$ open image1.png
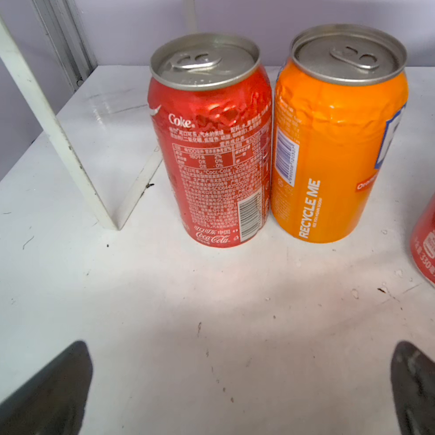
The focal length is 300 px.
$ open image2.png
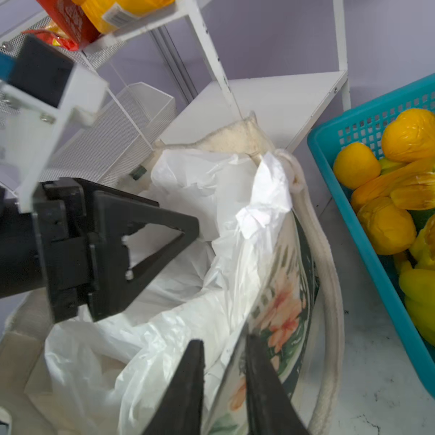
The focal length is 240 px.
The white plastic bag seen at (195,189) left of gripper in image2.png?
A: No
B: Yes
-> B
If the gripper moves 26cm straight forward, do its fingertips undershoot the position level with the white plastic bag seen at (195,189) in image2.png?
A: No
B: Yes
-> A
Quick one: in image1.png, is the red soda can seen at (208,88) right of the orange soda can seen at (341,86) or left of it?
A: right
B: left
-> B
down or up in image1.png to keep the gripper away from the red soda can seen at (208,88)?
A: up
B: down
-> B
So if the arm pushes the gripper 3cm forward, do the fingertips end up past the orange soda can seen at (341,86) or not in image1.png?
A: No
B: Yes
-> A
